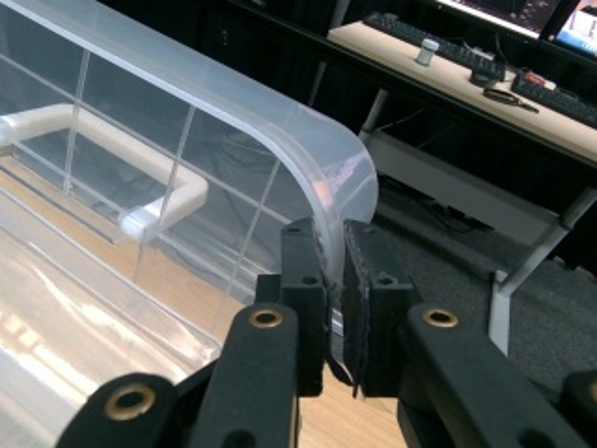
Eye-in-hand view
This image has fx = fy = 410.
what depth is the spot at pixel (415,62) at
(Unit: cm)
102.4
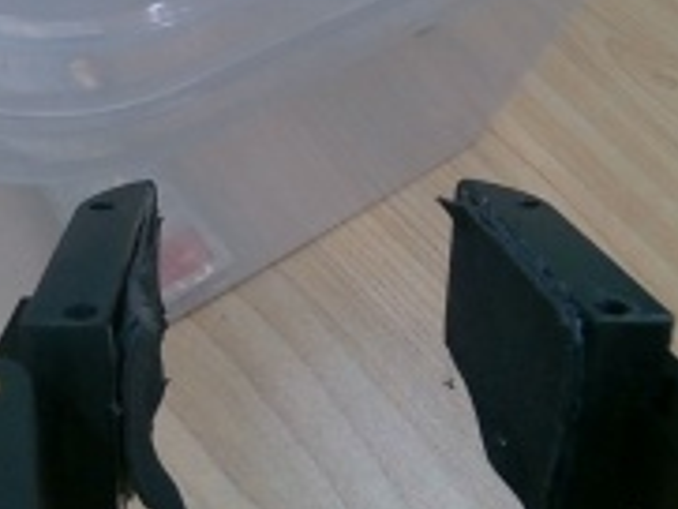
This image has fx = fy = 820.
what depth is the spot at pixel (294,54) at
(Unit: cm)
12.3
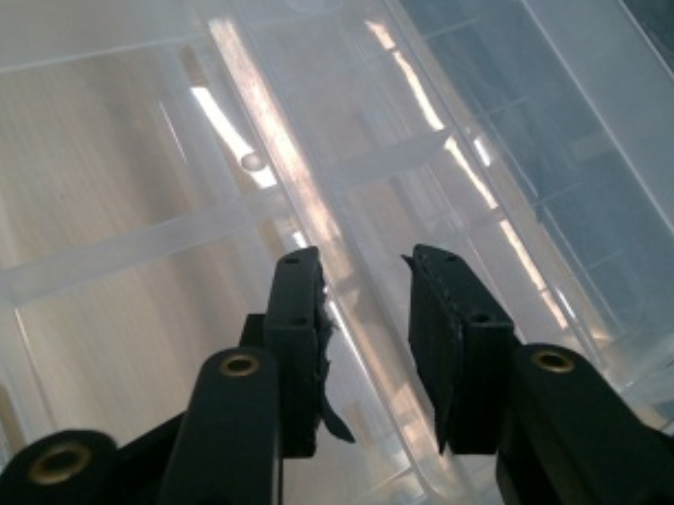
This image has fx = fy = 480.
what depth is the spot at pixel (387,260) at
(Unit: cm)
31.6
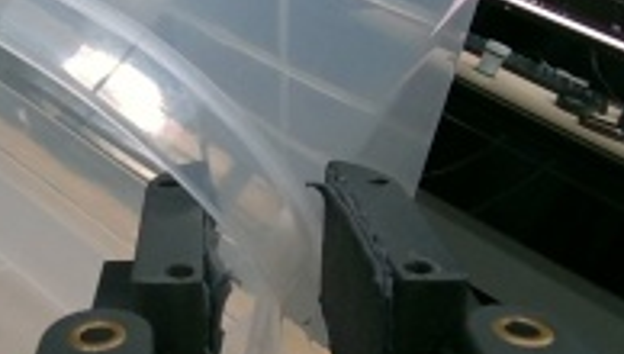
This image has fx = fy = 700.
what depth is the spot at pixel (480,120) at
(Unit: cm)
109.1
